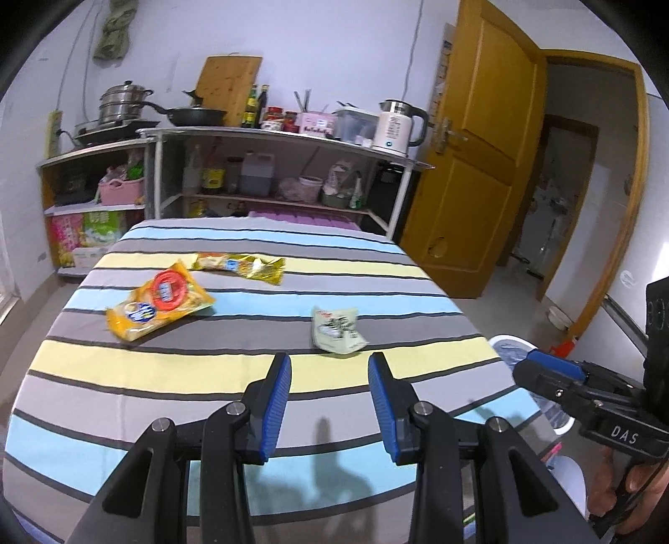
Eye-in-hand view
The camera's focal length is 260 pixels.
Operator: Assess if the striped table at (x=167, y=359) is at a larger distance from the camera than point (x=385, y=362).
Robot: Yep
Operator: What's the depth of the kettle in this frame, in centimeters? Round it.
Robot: Its depth is about 83 cm.
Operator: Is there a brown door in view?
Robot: Yep
